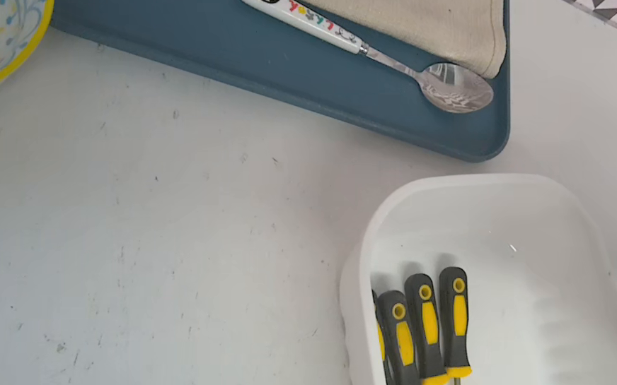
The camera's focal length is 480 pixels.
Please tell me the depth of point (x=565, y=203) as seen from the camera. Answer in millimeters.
282
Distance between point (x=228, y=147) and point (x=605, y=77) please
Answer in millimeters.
398
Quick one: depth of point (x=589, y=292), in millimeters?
282
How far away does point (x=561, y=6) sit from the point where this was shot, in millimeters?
465
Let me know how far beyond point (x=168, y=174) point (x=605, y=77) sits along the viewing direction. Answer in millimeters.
167
